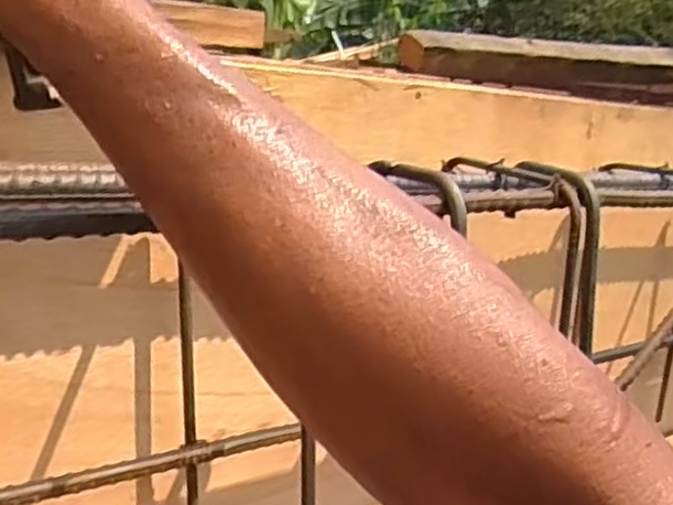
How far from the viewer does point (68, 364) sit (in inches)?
17.94

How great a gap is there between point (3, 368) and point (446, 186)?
0.257m

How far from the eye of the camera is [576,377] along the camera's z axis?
0.224 m

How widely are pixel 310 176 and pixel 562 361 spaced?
9.5cm

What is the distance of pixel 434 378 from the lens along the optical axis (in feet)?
0.742

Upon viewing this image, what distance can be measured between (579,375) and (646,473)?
1.26 inches

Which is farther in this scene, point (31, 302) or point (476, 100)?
point (476, 100)

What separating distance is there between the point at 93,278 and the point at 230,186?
23.7 cm

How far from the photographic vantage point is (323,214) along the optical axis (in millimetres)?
240

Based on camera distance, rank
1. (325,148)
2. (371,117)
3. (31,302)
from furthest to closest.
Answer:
(371,117) → (31,302) → (325,148)

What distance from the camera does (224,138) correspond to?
9.55 inches

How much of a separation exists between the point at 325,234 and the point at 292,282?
1.8 cm

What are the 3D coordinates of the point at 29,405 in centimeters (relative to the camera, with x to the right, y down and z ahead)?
(-17.0, 8.5, 45.1)

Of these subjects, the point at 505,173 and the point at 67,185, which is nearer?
the point at 67,185

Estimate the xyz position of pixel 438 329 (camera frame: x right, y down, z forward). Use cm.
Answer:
(3.0, 2.2, 22.7)

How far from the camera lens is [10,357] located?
438 millimetres

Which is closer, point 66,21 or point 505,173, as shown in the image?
point 66,21

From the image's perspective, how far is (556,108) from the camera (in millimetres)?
643

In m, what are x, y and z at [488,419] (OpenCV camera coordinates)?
(0.044, 0.048, 0.222)

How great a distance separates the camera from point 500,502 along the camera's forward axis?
0.232m

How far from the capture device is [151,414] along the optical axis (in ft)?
1.626

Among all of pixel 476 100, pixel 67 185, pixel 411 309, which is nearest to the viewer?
pixel 411 309

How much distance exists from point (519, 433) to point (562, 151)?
476mm
